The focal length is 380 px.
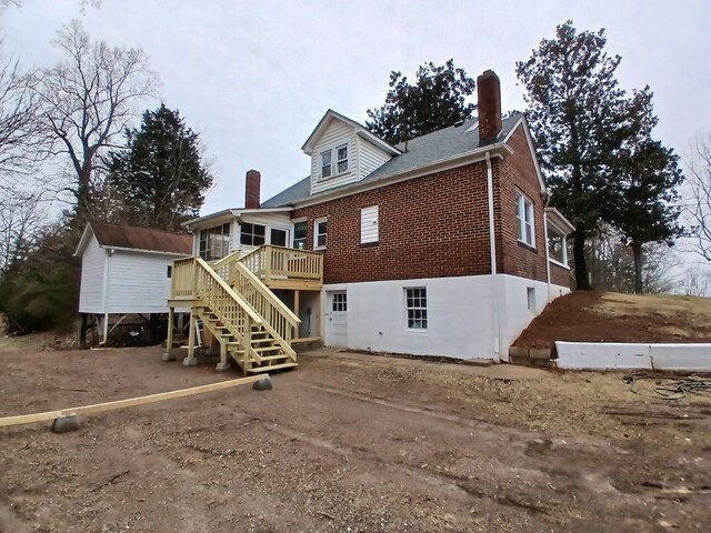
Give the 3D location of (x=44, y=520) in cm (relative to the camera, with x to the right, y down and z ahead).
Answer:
(-232, 190, 284)

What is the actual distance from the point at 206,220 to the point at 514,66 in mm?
25055

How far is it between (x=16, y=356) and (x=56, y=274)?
12686 mm

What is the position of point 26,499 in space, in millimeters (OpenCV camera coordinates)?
(-2722, 1923, 3135)

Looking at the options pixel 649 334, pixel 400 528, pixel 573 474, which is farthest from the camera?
pixel 649 334

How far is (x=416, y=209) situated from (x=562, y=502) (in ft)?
30.1

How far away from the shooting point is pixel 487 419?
18.4 feet

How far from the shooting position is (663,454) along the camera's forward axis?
4219 millimetres

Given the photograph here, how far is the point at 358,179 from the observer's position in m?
13.7

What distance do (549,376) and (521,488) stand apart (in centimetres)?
517

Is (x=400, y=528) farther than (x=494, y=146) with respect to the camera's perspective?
No

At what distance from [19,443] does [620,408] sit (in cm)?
816

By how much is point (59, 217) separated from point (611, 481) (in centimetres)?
3321

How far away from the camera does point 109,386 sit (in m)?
7.69

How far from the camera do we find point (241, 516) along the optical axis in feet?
9.71

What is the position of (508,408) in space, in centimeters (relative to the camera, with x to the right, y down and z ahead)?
(246, 228, 611)

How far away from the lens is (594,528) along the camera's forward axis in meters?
2.83

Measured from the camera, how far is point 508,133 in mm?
11086

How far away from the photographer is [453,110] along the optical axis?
30719 millimetres

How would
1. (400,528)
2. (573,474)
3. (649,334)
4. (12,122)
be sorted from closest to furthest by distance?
(400,528) < (573,474) < (649,334) < (12,122)

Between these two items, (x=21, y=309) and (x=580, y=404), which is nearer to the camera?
(x=580, y=404)

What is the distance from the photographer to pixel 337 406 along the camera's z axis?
20.2 feet

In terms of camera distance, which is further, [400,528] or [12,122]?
[12,122]
